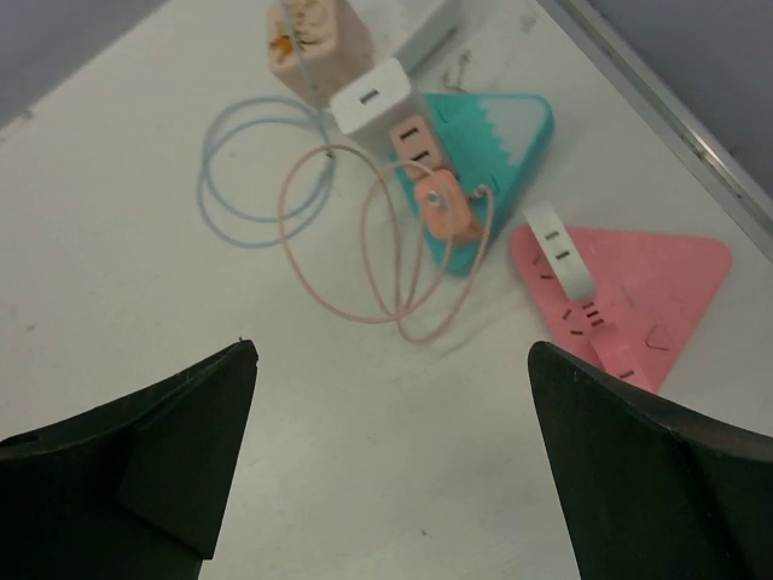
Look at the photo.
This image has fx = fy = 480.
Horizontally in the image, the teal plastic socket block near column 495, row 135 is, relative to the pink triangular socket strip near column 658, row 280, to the left.
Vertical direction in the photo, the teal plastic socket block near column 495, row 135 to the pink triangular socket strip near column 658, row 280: down.
